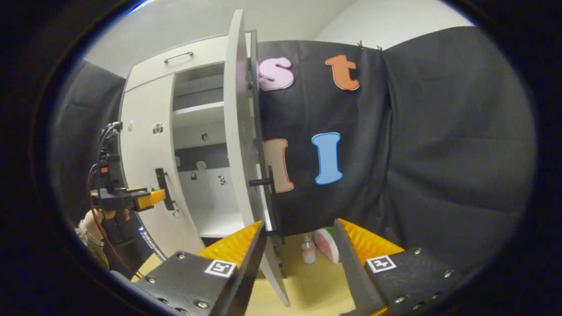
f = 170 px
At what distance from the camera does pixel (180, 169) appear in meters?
About 0.606 m from the camera.
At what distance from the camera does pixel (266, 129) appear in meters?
About 0.614 m from the camera.
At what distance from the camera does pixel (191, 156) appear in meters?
About 0.605 m from the camera.
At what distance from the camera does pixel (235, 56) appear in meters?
About 0.143 m from the camera.
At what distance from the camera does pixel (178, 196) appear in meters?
About 0.338 m from the camera.
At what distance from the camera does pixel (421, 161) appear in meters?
About 0.435 m from the camera.
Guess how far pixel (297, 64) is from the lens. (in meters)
Around 0.586 m.
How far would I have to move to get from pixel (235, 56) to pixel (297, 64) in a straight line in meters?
Around 0.564 m, point to point.
